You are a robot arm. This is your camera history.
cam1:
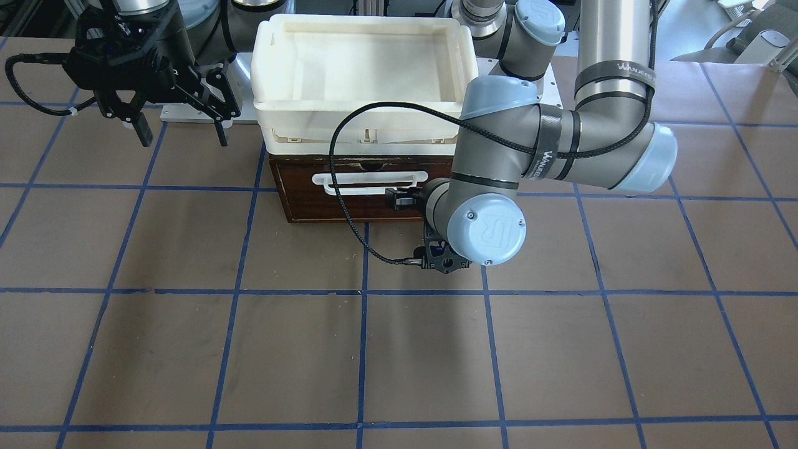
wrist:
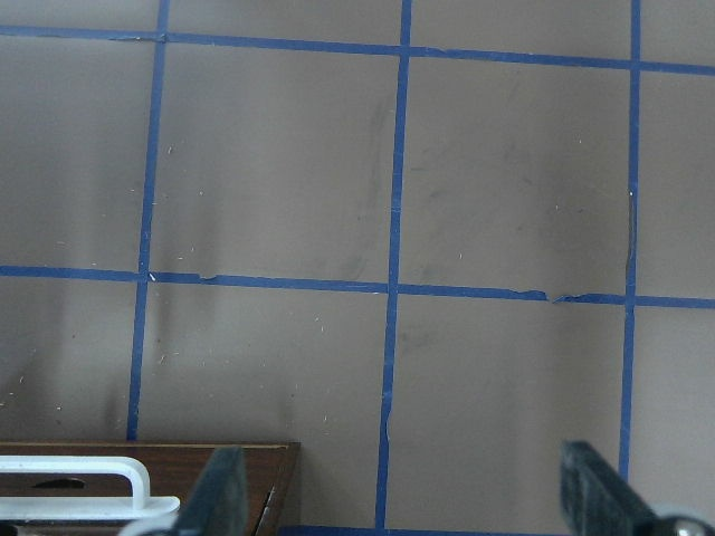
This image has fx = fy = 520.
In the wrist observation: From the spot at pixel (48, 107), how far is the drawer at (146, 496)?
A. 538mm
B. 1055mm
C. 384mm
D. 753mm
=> C
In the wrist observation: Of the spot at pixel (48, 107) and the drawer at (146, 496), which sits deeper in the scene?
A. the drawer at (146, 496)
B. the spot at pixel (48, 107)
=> B
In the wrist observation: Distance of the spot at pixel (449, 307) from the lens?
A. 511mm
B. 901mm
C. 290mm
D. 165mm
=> A
